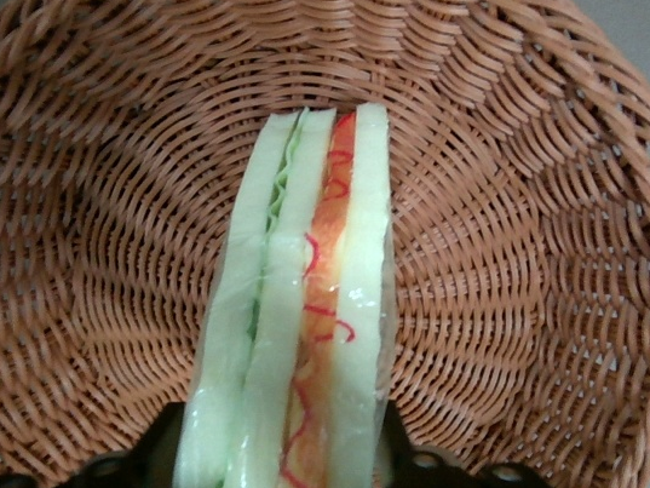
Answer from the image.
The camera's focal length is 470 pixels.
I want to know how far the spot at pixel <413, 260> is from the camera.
About 204 millimetres

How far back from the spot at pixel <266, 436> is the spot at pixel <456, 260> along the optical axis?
About 85 millimetres

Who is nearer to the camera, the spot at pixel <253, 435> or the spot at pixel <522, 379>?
The spot at pixel <253, 435>

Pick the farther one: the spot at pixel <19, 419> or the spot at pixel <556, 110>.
The spot at pixel <19, 419>

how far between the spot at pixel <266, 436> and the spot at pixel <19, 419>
About 149 millimetres

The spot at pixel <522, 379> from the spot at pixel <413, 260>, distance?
About 77 millimetres

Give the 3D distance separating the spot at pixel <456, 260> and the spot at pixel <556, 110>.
About 73 millimetres

